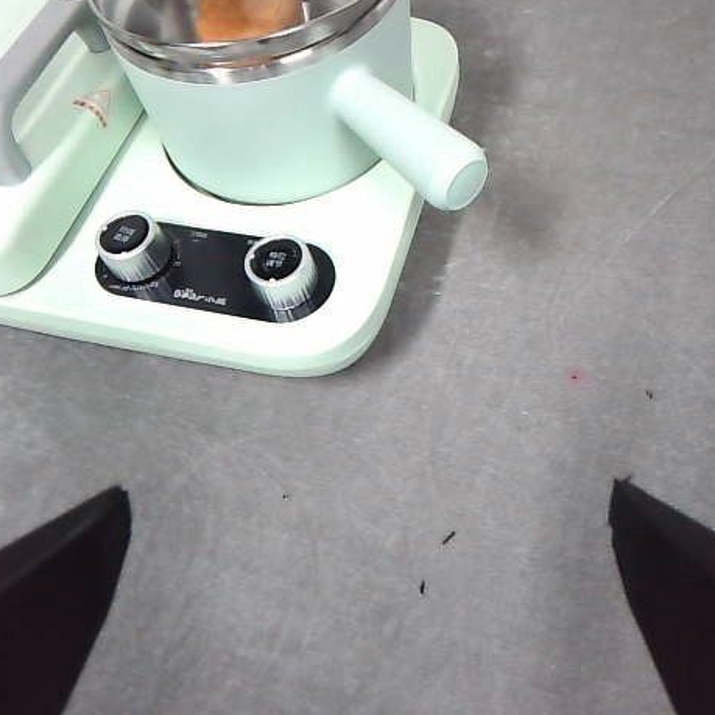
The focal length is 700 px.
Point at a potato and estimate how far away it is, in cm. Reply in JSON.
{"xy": [248, 2], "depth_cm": 35.2}
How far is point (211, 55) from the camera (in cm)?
30.6
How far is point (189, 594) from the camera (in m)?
0.339
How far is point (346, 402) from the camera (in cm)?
37.9
